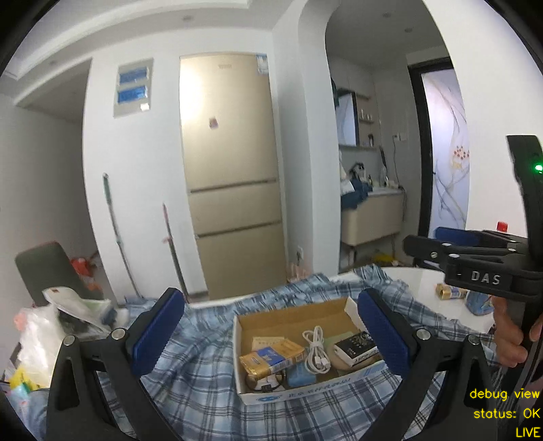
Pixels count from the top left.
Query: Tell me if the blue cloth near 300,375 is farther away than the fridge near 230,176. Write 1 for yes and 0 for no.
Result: 0
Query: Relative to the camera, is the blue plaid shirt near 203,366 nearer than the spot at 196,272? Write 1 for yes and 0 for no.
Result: 1
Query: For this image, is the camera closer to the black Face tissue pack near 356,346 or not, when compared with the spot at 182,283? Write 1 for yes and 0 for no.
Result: 1
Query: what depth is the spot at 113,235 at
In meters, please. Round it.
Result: 1.3
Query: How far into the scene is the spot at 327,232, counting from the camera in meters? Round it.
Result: 1.5
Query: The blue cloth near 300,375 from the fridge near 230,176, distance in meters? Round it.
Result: 1.0
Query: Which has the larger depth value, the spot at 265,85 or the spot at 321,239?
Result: spot at 321,239
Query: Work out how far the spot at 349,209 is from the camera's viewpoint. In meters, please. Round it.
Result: 1.5
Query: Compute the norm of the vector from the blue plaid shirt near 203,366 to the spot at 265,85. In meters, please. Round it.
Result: 1.3
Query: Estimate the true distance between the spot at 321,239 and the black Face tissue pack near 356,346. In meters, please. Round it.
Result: 1.2
